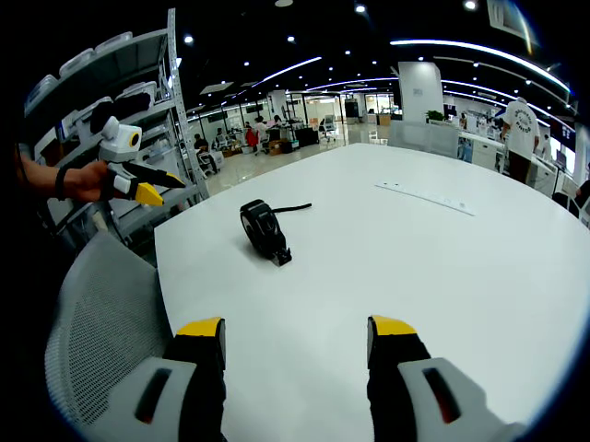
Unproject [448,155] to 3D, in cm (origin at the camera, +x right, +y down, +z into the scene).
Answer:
(79.0, -38.1, 75.6)

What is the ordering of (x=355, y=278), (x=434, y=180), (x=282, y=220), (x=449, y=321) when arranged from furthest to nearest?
(x=434, y=180) → (x=282, y=220) → (x=355, y=278) → (x=449, y=321)

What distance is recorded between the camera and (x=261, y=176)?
0.742 metres

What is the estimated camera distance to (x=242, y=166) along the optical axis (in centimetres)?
421.4

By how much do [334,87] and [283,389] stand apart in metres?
6.801

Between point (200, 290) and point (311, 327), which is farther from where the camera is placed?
point (200, 290)

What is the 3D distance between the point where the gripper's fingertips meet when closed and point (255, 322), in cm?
12.9

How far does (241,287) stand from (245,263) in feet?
0.179

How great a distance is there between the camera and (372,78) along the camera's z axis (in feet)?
14.543

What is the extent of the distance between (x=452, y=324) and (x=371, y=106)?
21.493 feet

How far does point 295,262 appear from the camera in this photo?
0.309 meters

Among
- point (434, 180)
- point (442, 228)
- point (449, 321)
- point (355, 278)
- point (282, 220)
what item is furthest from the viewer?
point (434, 180)

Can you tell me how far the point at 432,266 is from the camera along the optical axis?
9.63 inches

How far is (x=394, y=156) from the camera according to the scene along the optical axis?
30.28 inches

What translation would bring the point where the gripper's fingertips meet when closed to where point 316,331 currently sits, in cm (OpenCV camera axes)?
(1.7, 5.9, 7.8)

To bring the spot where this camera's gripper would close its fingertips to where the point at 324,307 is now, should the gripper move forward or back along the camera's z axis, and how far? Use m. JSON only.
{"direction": "forward", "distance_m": 0.106}

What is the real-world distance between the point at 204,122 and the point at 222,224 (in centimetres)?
634.1

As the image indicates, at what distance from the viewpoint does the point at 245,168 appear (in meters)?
3.945

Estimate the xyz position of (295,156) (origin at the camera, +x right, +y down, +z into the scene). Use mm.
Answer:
(-79, -1593, 4173)

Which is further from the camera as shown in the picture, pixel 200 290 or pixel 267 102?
pixel 267 102

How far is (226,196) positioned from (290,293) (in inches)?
18.61

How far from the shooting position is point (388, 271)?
0.259m

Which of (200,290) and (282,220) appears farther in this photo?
(282,220)

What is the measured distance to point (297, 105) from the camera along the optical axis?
17.309 feet

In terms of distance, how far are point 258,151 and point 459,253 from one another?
5.524 metres

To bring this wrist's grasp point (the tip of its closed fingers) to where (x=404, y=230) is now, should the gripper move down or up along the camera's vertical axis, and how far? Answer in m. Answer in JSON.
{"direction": "up", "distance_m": 0.055}

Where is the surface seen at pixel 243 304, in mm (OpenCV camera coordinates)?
(-77, 108, 251)
